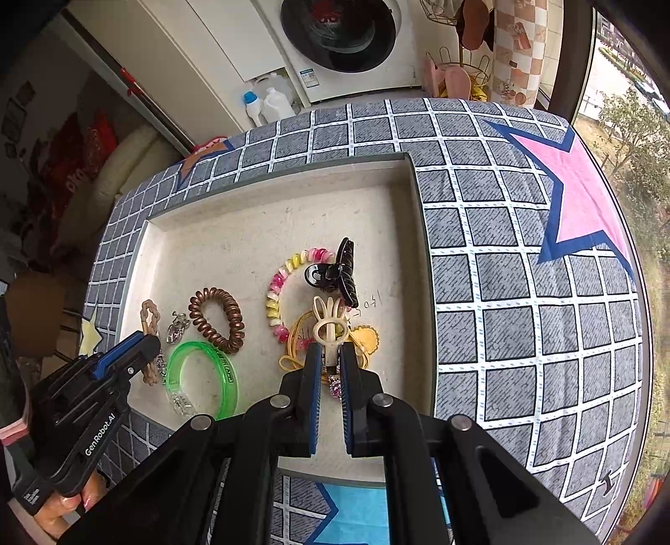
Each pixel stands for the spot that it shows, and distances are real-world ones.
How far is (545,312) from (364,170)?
0.169 m

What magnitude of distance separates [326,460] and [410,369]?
0.083 metres

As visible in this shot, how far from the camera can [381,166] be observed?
176 millimetres

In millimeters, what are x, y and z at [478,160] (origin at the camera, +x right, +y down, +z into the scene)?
(132, -110, 179)

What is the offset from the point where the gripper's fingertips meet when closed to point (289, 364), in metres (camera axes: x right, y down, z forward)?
(-0.027, 0.017, 0.041)

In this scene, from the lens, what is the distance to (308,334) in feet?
0.542

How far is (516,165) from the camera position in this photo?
16.6 centimetres

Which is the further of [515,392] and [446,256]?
[446,256]

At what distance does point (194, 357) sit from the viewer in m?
0.199

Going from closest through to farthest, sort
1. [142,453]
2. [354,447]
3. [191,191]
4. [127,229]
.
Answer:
[354,447] < [142,453] < [191,191] < [127,229]

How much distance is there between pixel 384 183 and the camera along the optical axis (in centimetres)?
19.2

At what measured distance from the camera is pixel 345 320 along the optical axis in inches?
6.07

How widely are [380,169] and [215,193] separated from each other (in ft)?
0.492

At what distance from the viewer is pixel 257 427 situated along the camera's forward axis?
6.4cm

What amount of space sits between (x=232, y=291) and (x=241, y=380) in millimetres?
74

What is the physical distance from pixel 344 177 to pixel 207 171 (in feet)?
0.655

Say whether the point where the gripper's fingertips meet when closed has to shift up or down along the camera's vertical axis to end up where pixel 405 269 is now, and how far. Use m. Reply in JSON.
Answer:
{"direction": "up", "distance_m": 0.048}

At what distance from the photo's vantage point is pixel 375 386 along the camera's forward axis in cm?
9.0

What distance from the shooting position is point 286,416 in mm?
73

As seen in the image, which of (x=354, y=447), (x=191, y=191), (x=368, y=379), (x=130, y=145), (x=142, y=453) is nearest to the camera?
(x=354, y=447)

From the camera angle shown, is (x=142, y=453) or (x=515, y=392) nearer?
(x=515, y=392)

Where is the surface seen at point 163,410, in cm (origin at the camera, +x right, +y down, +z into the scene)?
(-16.3, 12.3, 19.5)

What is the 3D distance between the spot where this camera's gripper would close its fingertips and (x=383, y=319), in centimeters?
5.0

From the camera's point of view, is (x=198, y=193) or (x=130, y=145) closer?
(x=198, y=193)

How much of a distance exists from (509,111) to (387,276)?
0.245 metres

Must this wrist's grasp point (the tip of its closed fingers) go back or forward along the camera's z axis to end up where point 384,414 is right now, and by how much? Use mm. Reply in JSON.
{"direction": "back", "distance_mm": 59}

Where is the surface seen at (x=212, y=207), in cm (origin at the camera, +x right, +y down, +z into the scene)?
(-11.6, -7.8, 23.2)
